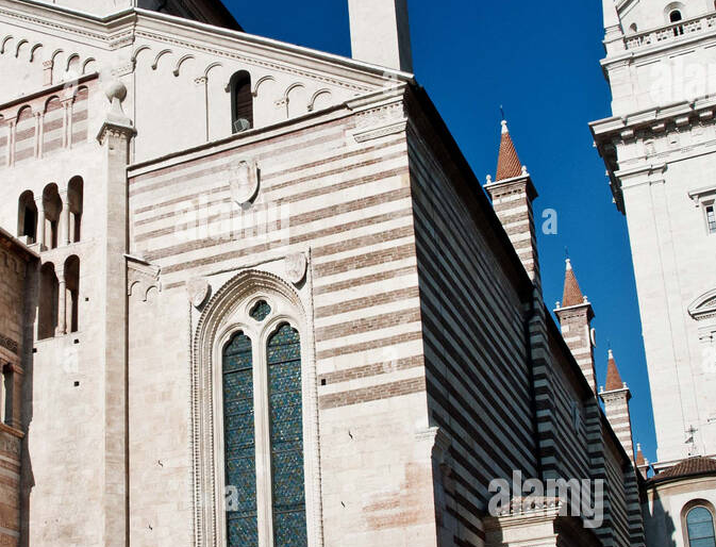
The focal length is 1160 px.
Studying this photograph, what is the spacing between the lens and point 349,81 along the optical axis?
1971 centimetres

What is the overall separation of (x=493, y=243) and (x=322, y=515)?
30.5 ft

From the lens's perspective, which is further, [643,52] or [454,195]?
[643,52]

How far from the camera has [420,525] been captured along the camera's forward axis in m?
16.7

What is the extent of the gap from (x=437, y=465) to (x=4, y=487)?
7.13 metres

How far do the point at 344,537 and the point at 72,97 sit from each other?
394 inches

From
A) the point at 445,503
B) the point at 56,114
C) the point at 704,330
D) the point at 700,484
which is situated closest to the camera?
the point at 445,503

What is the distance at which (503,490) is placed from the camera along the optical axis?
21.5 m

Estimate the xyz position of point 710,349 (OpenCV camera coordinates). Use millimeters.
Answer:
(13096, 2851, 45070)

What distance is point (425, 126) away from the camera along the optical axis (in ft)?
66.5

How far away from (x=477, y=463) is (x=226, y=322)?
4.88m

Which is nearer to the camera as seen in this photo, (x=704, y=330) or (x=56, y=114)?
(x=56, y=114)

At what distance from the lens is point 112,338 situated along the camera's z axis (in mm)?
19412

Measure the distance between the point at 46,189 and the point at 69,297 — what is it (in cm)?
229

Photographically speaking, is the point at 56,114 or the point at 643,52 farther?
the point at 643,52

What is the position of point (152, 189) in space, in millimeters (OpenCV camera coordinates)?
(-3684, -1502, 20548)

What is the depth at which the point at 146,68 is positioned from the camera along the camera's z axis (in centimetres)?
2141

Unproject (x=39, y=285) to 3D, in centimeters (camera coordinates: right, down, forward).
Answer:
(-571, 22, 2037)

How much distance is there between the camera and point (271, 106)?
20.2 m

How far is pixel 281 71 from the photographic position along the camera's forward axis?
20.4m

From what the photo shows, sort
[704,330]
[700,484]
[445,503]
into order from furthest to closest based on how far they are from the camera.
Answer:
1. [704,330]
2. [700,484]
3. [445,503]

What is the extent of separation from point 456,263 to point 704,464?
2096 centimetres

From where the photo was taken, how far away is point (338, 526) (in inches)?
677
